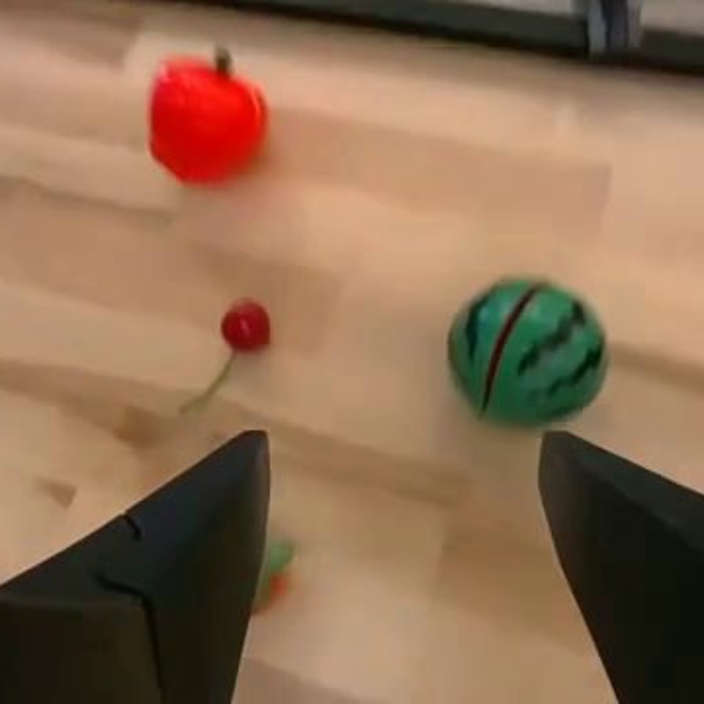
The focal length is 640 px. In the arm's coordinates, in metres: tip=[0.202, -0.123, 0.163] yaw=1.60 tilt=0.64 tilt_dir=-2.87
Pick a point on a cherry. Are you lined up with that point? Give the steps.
Cherry: pixel (243, 325)
Where the gripper would land, going straight down: (460, 494)
Error right in the picture ≈ -0.096 m
Error up in the picture ≈ 0.077 m
Picture right, in the arm's axes = (cos(yaw), sin(yaw)) = (cos(1.60), sin(1.60)) = (-0.029, 1.000)
Picture up, in the arm's axes = (-sin(yaw), cos(yaw)) = (-1.000, -0.029)
Move = error right * picture right + error up * picture up = -0.096 * (-0.029, 1.000) + 0.077 * (-1.000, -0.029) = (-0.074, -0.098) m
New position = tip + move = (0.202, -0.123) + (-0.074, -0.098) = (0.128, -0.221) m
Distance to move = sqrt((-0.074)^2 + (-0.098)^2) = 0.123 m
Lined up (within 0.02 m)? 0.123 >= 0.02, so no
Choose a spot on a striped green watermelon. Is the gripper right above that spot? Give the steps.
Striped green watermelon: pixel (525, 352)
Where the gripper would land, going straight down: (460, 494)
Error right in the picture ≈ 0.027 m
Error up in the picture ≈ 0.049 m
Picture right, in the arm's axes = (cos(yaw), sin(yaw)) = (cos(1.60), sin(1.60)) = (-0.029, 1.000)
Picture up, in the arm's axes = (-sin(yaw), cos(yaw)) = (-1.000, -0.029)
Move = error right * picture right + error up * picture up = 0.027 * (-0.029, 1.000) + 0.049 * (-1.000, -0.029) = (-0.050, 0.026) m
New position = tip + move = (0.202, -0.123) + (-0.050, 0.026) = (0.152, -0.097) m
Distance to move = sqrt((-0.050)^2 + 0.026^2) = 0.056 m
Lined up (within 0.02 m)? 0.056 >= 0.02, so no
